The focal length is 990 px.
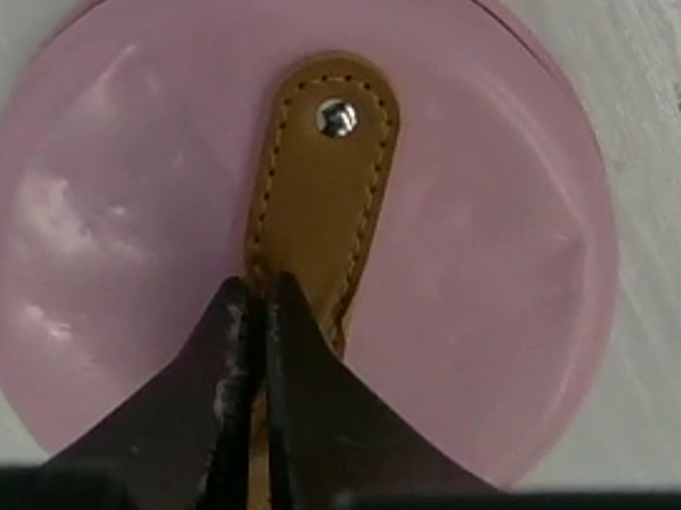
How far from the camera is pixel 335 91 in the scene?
145 millimetres

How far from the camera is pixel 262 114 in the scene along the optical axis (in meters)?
0.146

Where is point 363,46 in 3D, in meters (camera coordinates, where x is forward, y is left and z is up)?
(0.143, -0.003, 0.031)

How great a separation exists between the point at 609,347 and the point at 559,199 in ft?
0.135

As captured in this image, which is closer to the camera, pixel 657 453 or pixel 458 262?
pixel 458 262

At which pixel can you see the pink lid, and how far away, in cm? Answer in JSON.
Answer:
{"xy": [99, 234], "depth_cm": 15.4}

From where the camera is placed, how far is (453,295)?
160 mm

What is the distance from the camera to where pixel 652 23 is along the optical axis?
6.30 inches

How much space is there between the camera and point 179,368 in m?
0.105

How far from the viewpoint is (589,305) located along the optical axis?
16.3 cm

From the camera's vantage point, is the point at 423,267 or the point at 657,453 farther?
the point at 657,453

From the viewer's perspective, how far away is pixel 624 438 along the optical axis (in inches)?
7.49

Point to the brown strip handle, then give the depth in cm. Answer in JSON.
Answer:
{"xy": [320, 184], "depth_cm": 15.0}

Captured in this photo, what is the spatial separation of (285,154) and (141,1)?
31 millimetres

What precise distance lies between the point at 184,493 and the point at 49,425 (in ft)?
0.363

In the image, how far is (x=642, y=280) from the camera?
177 mm

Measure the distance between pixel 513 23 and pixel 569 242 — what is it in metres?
0.036

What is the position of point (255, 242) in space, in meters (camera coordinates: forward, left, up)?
(0.154, 0.013, 0.002)
